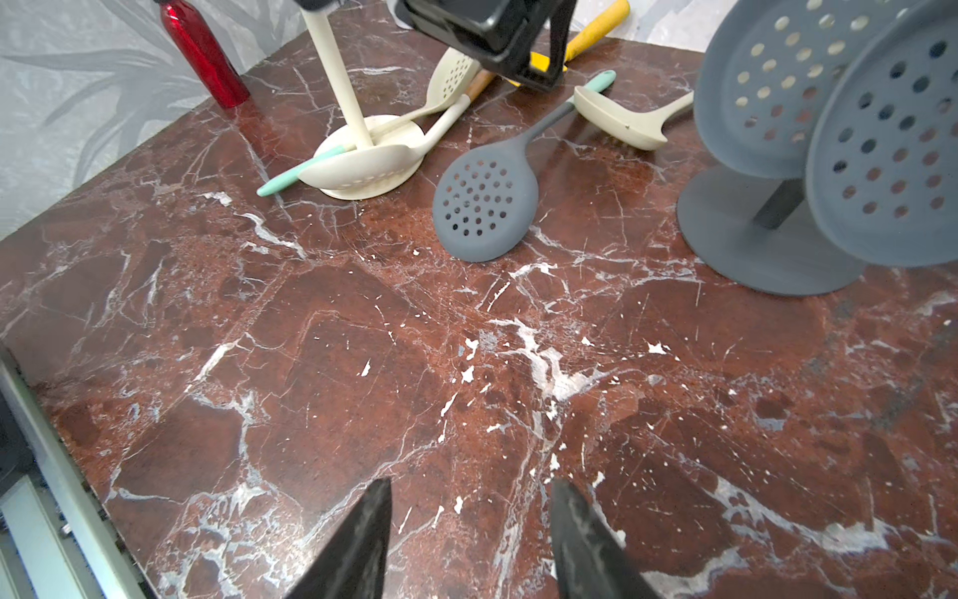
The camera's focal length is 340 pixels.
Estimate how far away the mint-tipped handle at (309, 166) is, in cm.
37.4
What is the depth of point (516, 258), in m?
0.31
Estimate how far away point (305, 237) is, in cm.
35.3
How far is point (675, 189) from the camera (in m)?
0.32
